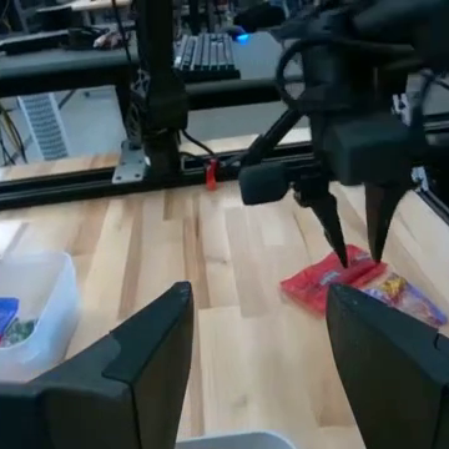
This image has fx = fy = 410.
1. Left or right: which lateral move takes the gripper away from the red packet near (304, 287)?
left
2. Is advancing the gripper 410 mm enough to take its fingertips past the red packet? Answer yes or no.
yes
